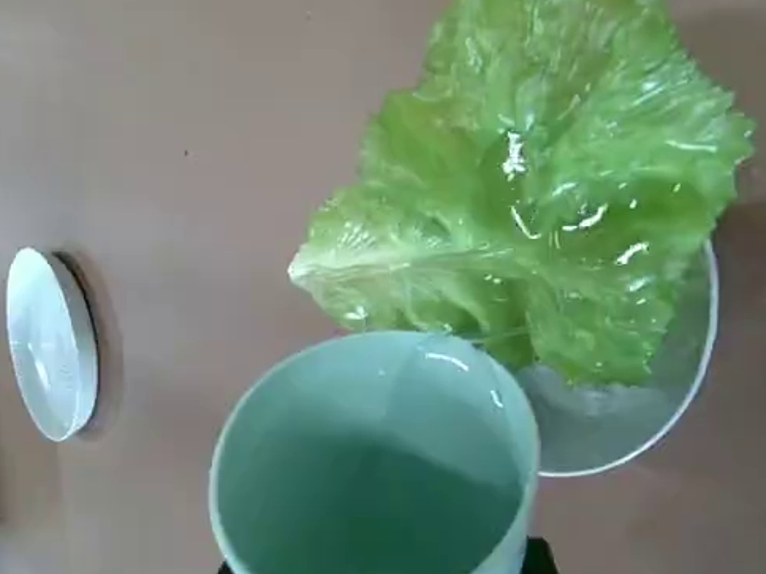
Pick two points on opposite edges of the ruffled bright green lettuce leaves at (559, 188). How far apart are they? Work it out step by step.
Physical size ≈ 10.6 cm
Edge pixels: (384, 104), (696, 254)
Size in the image = √((696 − 384)² + (254 − 104)²) = 346 px
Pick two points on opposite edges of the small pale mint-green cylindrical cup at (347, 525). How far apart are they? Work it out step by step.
Physical size ≈ 6.0 cm
Edge pixels: (212, 525), (529, 525)
Size in the image = 529 − 212 = 317 px
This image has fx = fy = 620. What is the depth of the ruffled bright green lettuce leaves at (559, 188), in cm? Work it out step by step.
Distance from the camera = focal length × physical size ÷ size in the image = 620 × 10.6 ÷ 346 = 19.0 cm
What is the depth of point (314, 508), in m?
0.16
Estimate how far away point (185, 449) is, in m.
0.47
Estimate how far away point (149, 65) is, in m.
0.42
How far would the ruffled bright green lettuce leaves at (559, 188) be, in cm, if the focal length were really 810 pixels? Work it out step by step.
Distance from the camera = focal length × physical size ÷ size in the image = 810 × 10.6 ÷ 346 = 24.8 cm
